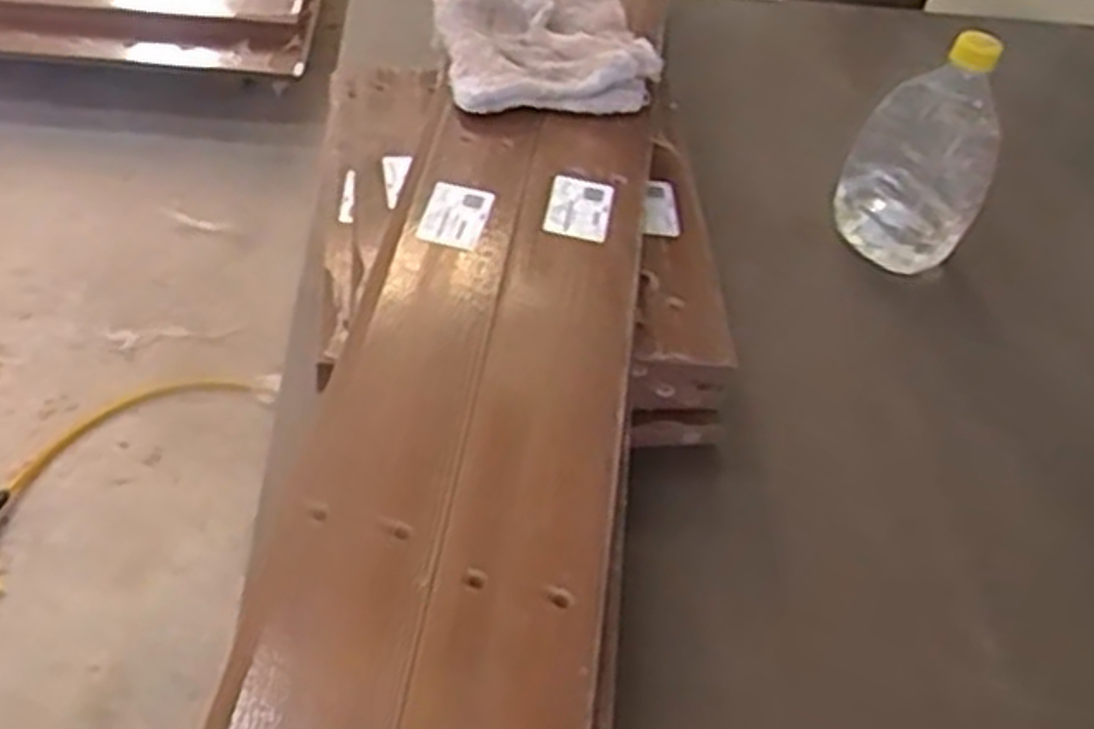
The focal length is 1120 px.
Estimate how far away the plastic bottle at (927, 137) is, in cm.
89.8
